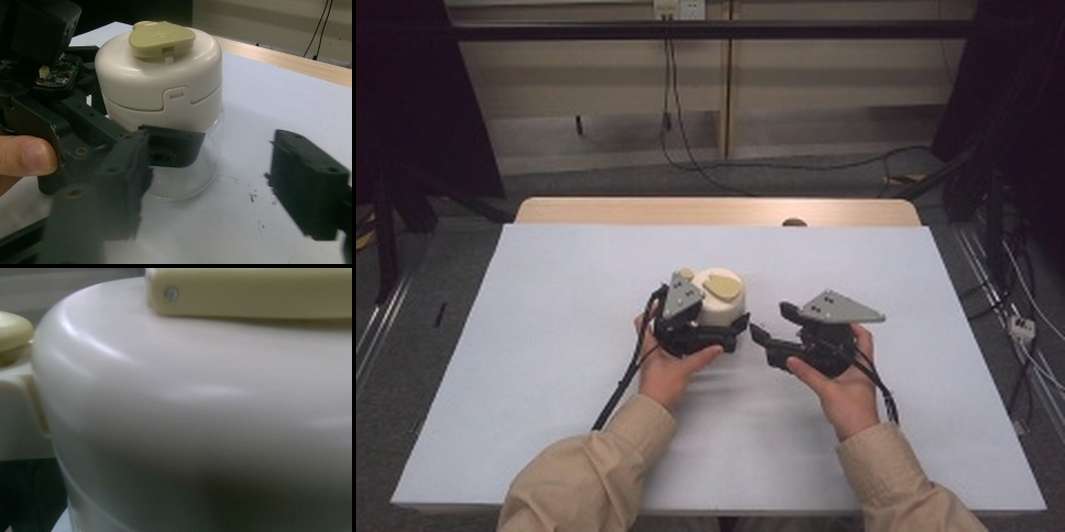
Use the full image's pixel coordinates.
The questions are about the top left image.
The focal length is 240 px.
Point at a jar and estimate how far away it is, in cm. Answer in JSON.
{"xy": [159, 71], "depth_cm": 12.1}
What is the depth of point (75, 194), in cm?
6.2
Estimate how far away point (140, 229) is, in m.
0.178
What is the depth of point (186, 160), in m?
0.133
